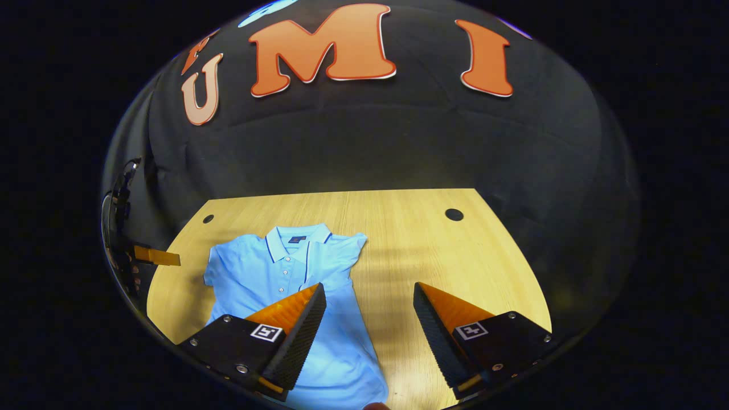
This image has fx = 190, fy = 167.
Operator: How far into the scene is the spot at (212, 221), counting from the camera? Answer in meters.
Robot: The spot at (212, 221) has a depth from the camera of 0.470 meters.
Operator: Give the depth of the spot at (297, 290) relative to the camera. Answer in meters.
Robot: The spot at (297, 290) sits 0.280 meters from the camera.
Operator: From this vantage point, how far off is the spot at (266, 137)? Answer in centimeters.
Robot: The spot at (266, 137) has a depth from the camera of 40.5 centimeters.
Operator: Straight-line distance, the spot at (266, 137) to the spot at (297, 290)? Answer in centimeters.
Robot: A string stretched from the spot at (266, 137) to the spot at (297, 290) would measure 43.0 centimeters.
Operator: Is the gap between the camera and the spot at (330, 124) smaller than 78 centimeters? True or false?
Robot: True.
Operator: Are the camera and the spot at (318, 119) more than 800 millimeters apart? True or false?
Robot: False.
